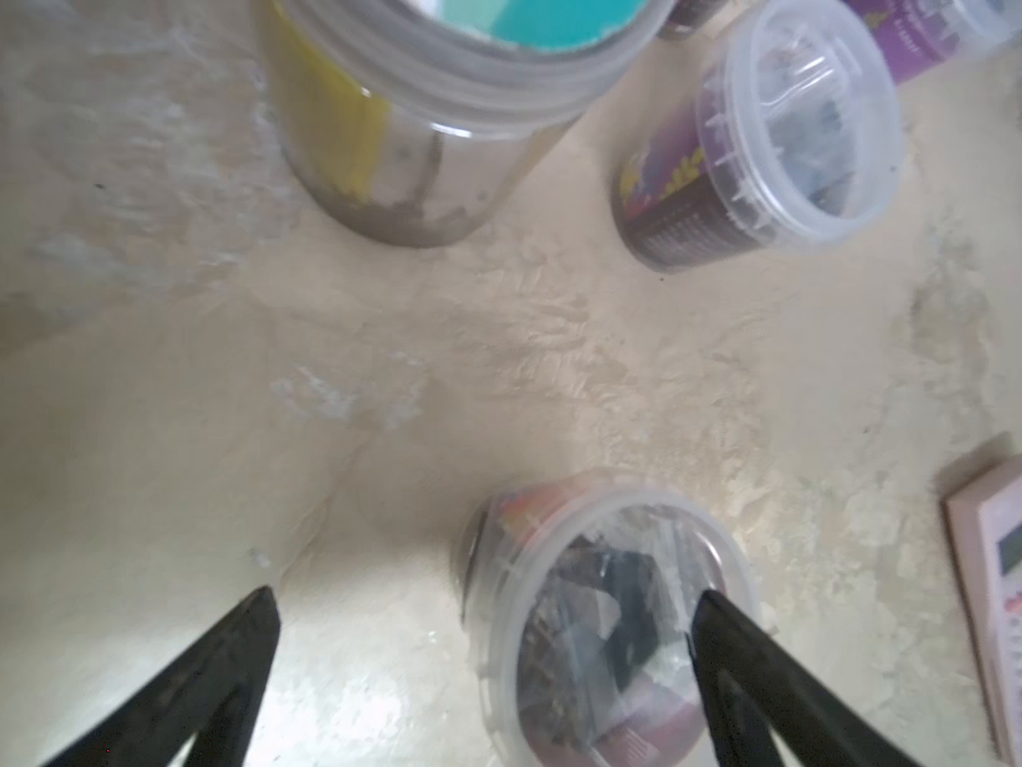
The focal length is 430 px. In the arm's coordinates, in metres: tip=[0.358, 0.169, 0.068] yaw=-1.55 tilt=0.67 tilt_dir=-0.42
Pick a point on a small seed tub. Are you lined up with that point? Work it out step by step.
Small seed tub: pixel (605, 617)
Spot straight below the gripper: (490, 625)
Gap right in the image ≈ 0.027 m
Gap up in the image ≈ 0.000 m
Image right, in the arm's axes = (cos(yaw), sin(yaw)) = (cos(-1.55), sin(-1.55)) = (0.021, -1.000)
Image up, in the arm's axes = (-sin(yaw), cos(yaw)) = (1.000, 0.021)
Move = gap right × image right + gap up × image up = 0.027 × (0.021, -1.000) + 0.000 × (1.000, 0.021) = (0.001, -0.027) m
New position = tip + move = (0.358, 0.169) + (0.001, -0.027) = (0.359, 0.142) m
Distance to move = √(0.001² + (-0.027)²) = 0.027 m
Lined up (within 0.02 m)? 0.027 ≥ 0.02, so no
